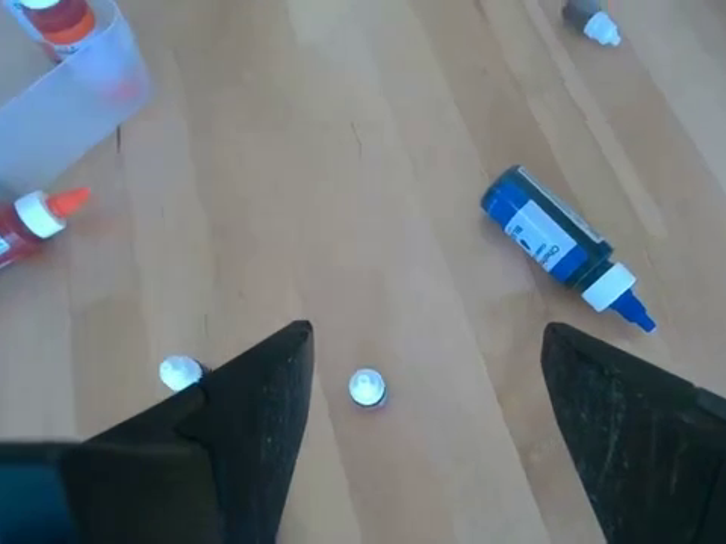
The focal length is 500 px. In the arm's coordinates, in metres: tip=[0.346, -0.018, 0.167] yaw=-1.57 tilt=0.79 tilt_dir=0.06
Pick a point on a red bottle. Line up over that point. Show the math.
Red bottle: pixel (6, 231)
Going straight down, the gripper lands at: (417, 439)
Offset right in the picture ~ -0.246 m
Offset up in the picture ~ 0.118 m
Picture right, in the arm's axes = (cos(yaw), sin(yaw)) = (cos(-1.57), sin(-1.57)) = (0.001, -1.000)
Picture up, in the arm's axes = (-sin(yaw), cos(yaw)) = (1.000, 0.001)
Move = offset right * picture right + offset up * picture up = -0.246 * (0.001, -1.000) + 0.118 * (1.000, 0.001) = (0.118, 0.246) m
New position = tip + move = (0.346, -0.018) + (0.118, 0.246) = (0.464, 0.228) m
Distance to move = sqrt(0.118**2 + 0.246**2) = 0.273 m
Lined up to begin with (within 0.02 m)? 0.273 >= 0.02, so no
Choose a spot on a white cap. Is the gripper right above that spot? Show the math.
White cap: pixel (180, 370)
Going straight down, the gripper lands at: (417, 439)
Offset right in the picture ~ -0.122 m
Offset up in the picture ~ 0.031 m
Picture right, in the arm's axes = (cos(yaw), sin(yaw)) = (cos(-1.57), sin(-1.57)) = (0.001, -1.000)
Picture up, in the arm's axes = (-sin(yaw), cos(yaw)) = (1.000, 0.001)
Move = offset right * picture right + offset up * picture up = -0.122 * (0.001, -1.000) + 0.031 * (1.000, 0.001) = (0.031, 0.122) m
New position = tip + move = (0.346, -0.018) + (0.031, 0.122) = (0.377, 0.104) m
Distance to move = sqrt(0.031**2 + 0.122**2) = 0.126 m
Lined up (within 0.02 m)? 0.126 >= 0.02, so no
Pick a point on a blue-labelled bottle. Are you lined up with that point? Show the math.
Blue-labelled bottle: pixel (540, 221)
Going straight down, the gripper lands at: (417, 439)
Offset right in the picture ~ 0.073 m
Offset up in the picture ~ 0.114 m
Picture right, in the arm's axes = (cos(yaw), sin(yaw)) = (cos(-1.57), sin(-1.57)) = (0.001, -1.000)
Picture up, in the arm's axes = (-sin(yaw), cos(yaw)) = (1.000, 0.001)
Move = offset right * picture right + offset up * picture up = 0.073 * (0.001, -1.000) + 0.114 * (1.000, 0.001) = (0.114, -0.073) m
New position = tip + move = (0.346, -0.018) + (0.114, -0.073) = (0.460, -0.091) m
Distance to move = sqrt(0.114**2 + (-0.073)**2) = 0.135 m
Lined up (within 0.02 m)? 0.135 >= 0.02, so no
